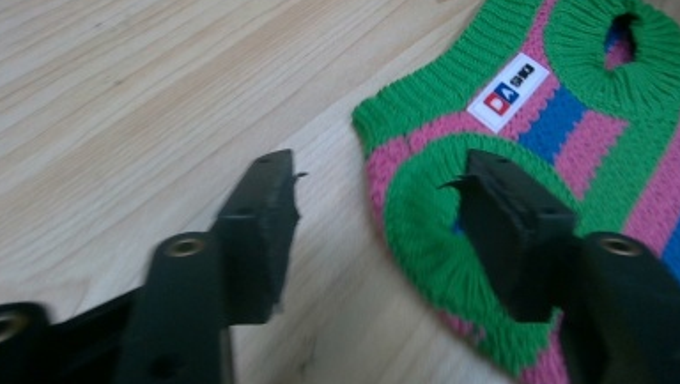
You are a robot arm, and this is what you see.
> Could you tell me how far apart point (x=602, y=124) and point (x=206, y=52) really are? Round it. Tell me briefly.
distance from point (x=602, y=124) to point (x=206, y=52) is roughly 15 cm
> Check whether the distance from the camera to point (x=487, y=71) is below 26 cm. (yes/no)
Yes.
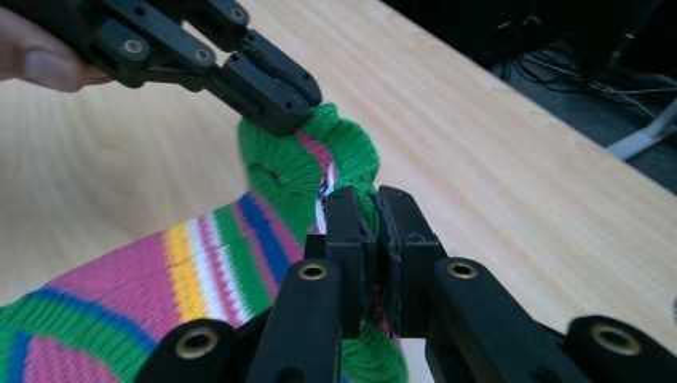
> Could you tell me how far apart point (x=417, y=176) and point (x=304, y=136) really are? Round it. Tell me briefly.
distance from point (x=417, y=176) to point (x=304, y=136) is roughly 13 cm
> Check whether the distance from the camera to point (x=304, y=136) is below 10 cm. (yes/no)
No.
